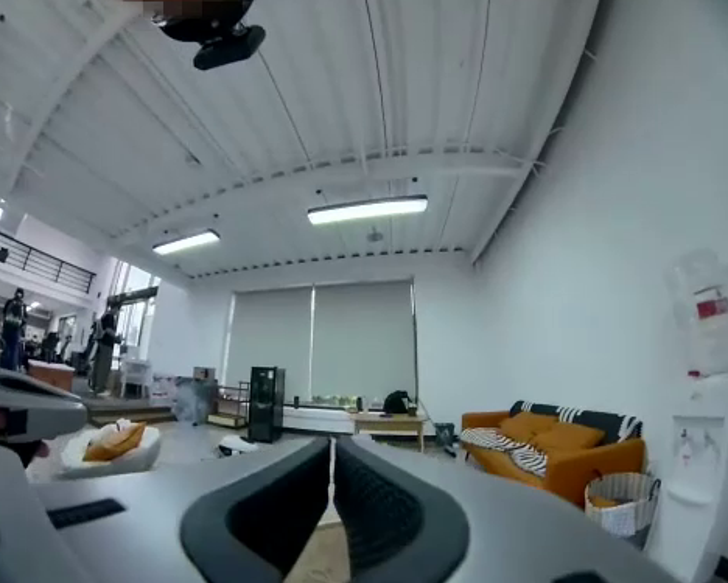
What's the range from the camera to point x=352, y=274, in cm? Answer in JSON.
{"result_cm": 387}
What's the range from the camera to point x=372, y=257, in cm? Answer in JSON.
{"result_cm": 389}
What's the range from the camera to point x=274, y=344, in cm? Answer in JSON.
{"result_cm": 380}
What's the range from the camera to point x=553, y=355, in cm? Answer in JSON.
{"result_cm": 173}
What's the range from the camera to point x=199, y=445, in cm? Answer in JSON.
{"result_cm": 200}
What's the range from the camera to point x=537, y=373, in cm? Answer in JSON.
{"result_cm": 191}
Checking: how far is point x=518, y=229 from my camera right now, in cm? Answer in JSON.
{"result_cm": 236}
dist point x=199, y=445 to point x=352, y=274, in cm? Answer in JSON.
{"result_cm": 328}
